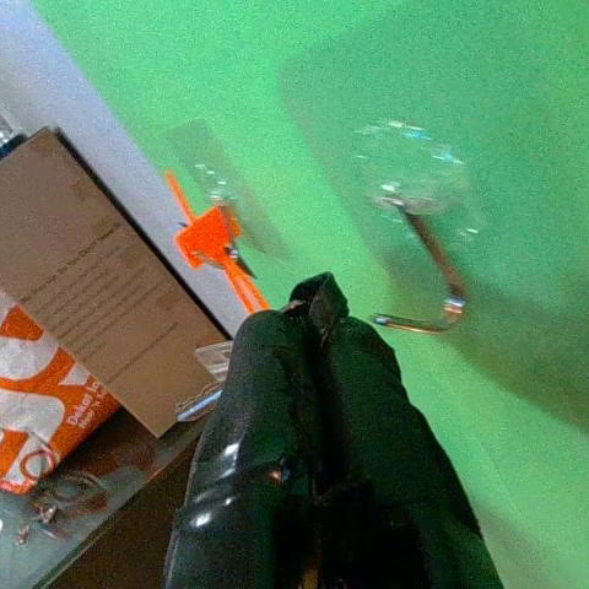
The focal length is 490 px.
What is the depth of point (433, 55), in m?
0.064
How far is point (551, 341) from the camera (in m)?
0.082
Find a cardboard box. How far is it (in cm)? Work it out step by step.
Location: (31, 217)
Opposite edges: (42, 325), (133, 229)
Size in the image = sqrt((133 - 42)**2 + (325 - 229)**2) = 132 px
Physical size ~ 15.8 cm
Depth = focal length * physical size / size in the image = 490 * 15.8 / 132 = 58.7 cm
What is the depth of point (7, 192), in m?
0.540
